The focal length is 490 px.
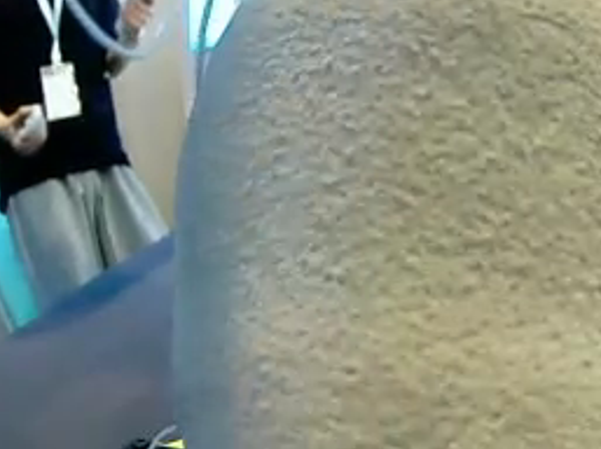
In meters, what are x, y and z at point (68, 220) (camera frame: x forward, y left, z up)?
(1.063, 0.549, 0.012)

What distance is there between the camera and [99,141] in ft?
3.666

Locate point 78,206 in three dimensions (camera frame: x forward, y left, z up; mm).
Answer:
(1085, 534, 43)

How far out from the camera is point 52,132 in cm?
102.0

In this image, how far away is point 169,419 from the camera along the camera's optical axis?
196 mm

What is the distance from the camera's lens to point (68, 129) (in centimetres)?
104.8

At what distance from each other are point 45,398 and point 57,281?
36.95 inches

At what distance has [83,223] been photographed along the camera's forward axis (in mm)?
1098

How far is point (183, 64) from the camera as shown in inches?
86.05

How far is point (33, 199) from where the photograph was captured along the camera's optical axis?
3.326 feet

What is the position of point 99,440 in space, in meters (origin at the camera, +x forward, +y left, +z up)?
(0.187, 0.093, -0.088)

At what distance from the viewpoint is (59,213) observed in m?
1.045

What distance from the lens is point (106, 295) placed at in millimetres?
385
